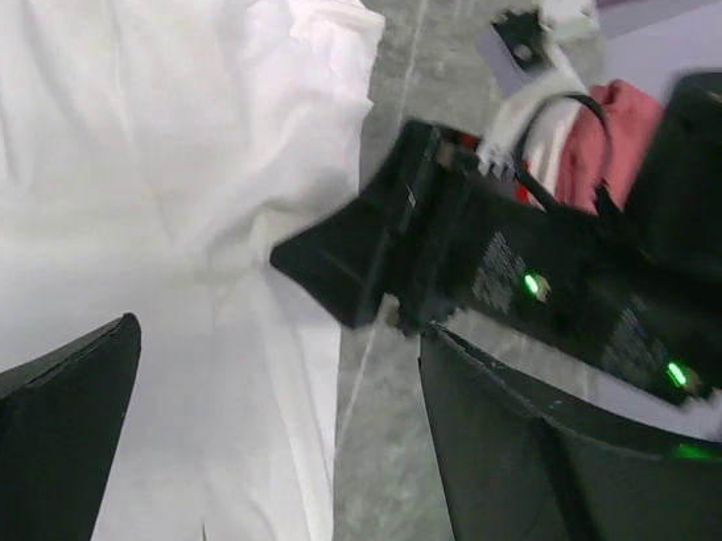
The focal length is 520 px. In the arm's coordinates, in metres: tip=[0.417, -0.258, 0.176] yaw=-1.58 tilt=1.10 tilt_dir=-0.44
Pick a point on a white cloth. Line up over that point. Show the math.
White cloth: pixel (177, 108)
Spot straight below the gripper: (99, 317)
Offset right in the picture ~ 0.039 m
Offset up in the picture ~ 0.119 m
Picture right, in the arm's axes = (cos(yaw), sin(yaw)) = (cos(-1.58), sin(-1.58)) = (-0.009, -1.000)
Picture up, in the arm's axes = (-sin(yaw), cos(yaw)) = (1.000, -0.009)
Move = offset right * picture right + offset up * picture up = 0.039 * (-0.009, -1.000) + 0.119 * (1.000, -0.009) = (0.119, -0.040) m
New position = tip + move = (0.417, -0.258) + (0.119, -0.040) = (0.536, -0.298) m
Distance to move = sqrt(0.119**2 + (-0.040)**2) = 0.126 m
Lined up before moving (within 0.02 m)? 0.126 >= 0.02, so no
